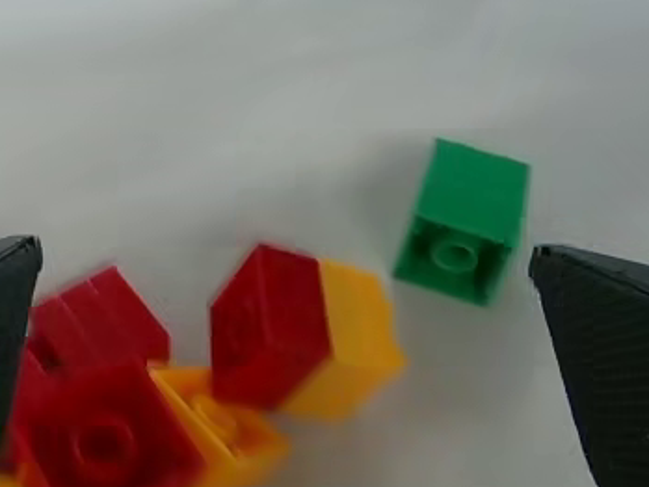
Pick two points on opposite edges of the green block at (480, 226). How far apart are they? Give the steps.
True size: about 2.9 cm
Opposite edges: (415, 205), (517, 239)
Size in pixels = sqrt((517 - 415)^2 + (239 - 205)^2) = 108 px
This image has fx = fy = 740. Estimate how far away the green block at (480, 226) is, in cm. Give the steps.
Distance from the camera = focal length * true size / size in pixels = 740 * 2.9 / 108 = 19.9 cm
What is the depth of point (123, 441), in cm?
14.7
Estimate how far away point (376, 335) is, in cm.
17.2
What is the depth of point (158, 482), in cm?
14.2
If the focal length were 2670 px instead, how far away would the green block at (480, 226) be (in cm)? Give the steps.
Distance from the camera = focal length * true size / size in pixels = 2670 * 2.9 / 108 = 71.7 cm
